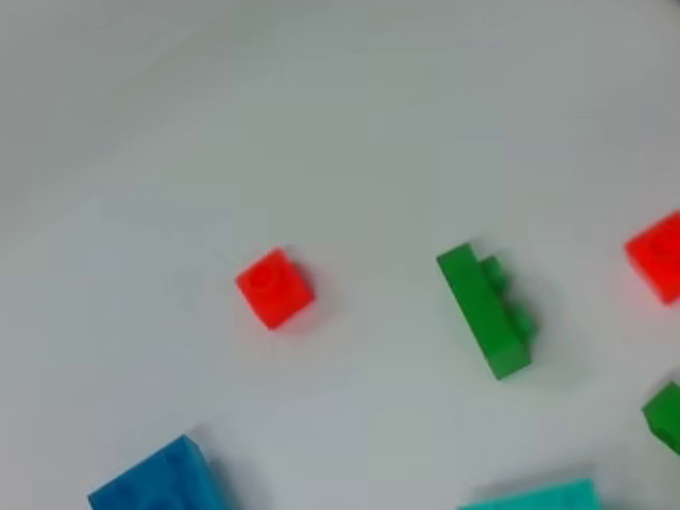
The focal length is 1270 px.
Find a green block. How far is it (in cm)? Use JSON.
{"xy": [502, 327], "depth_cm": 31.1}
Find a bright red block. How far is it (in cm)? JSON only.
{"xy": [676, 258], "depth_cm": 30.5}
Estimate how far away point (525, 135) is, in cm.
34.7
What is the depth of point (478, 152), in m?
0.35
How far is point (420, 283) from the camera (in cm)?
33.9
